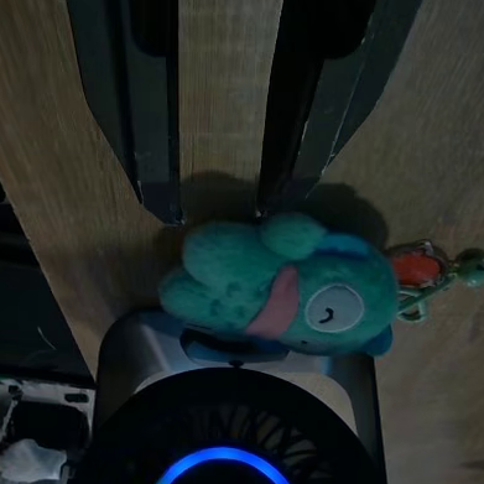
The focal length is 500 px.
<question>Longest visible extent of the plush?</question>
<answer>9.2 cm</answer>
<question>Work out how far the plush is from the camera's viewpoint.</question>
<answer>19.7 cm</answer>
